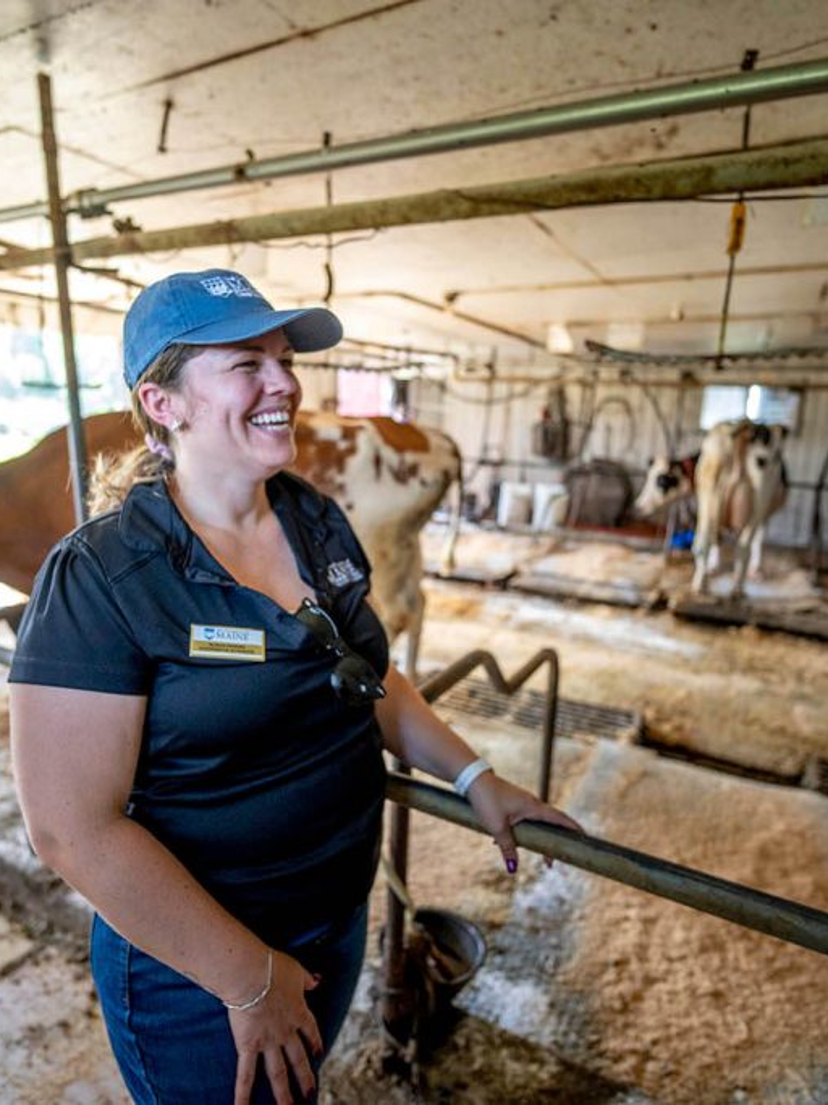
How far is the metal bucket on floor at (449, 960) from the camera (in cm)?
206.1
